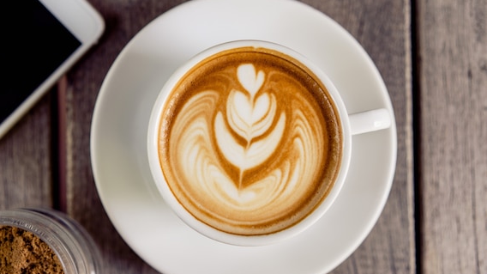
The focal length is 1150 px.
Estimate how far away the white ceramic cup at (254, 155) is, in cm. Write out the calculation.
Edge pixels: (309, 61), (188, 225)
Actual size ≈ 10.1 cm
Size in the image = √((309 − 188)² + (225 − 61)²) = 204 px
Depth = focal length × actual size / size in the image = 1150 × 10.1 / 204 = 56.9 cm
